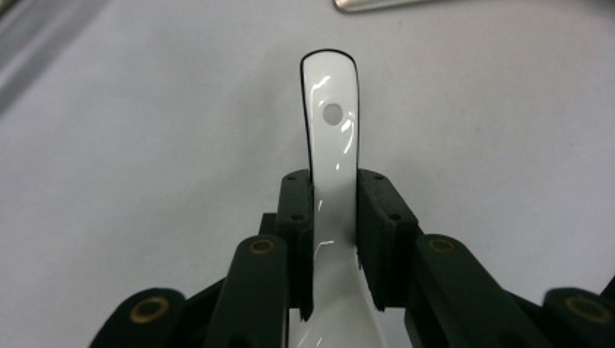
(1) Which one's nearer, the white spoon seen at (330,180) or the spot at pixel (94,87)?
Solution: The white spoon seen at (330,180)
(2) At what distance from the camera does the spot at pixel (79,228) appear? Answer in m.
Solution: Around 0.123 m
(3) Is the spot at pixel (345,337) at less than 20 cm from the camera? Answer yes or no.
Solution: Yes
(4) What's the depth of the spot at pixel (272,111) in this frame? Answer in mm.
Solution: Around 130 mm
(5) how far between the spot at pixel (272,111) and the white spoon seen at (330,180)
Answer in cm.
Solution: Around 5.6 cm
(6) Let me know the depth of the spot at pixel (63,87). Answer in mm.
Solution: Around 124 mm
